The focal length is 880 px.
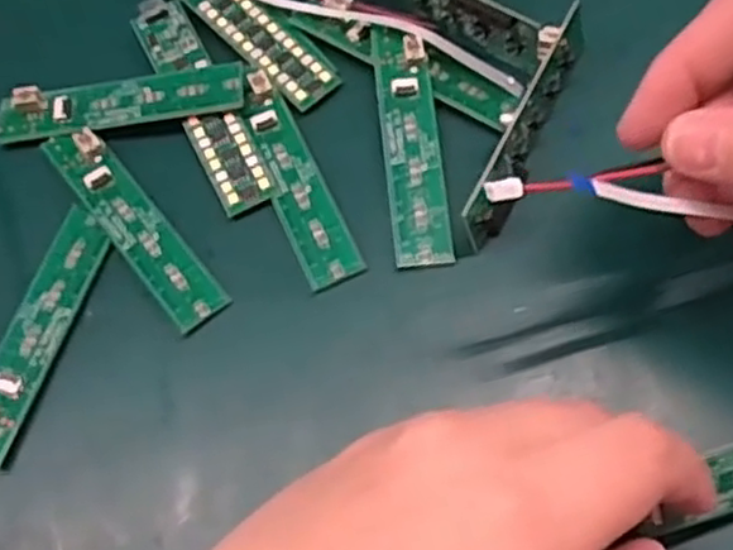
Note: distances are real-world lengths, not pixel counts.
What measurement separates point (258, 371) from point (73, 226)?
7.6 cm

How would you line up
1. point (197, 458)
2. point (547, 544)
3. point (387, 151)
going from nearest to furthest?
1. point (547, 544)
2. point (197, 458)
3. point (387, 151)

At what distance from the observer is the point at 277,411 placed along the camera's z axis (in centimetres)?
25.1

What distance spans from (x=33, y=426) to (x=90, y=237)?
6.0 cm

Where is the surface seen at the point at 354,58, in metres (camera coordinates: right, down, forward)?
(-0.004, -0.072, 0.292)

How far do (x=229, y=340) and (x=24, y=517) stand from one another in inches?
2.96

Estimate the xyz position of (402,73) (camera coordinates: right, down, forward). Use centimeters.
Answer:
(1.2, -6.5, 28.3)

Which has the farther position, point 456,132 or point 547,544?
point 456,132

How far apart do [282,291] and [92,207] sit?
0.067 m

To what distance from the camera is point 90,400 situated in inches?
10.12

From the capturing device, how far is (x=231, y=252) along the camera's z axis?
269mm

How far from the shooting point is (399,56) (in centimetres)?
28.4

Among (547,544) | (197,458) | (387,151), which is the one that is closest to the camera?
(547,544)

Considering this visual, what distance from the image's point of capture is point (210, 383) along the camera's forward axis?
0.255m

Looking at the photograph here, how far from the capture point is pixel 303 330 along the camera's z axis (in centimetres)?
25.8

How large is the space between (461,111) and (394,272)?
0.059m

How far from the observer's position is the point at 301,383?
0.832 feet

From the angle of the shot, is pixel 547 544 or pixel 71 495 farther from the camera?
pixel 71 495

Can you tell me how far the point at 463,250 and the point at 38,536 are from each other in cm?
14.7

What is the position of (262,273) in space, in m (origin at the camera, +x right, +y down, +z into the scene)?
(-0.032, 0.000, 0.265)

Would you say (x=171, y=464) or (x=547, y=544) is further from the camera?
(x=171, y=464)

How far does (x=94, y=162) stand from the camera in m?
0.279

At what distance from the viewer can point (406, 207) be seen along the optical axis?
10.65 inches
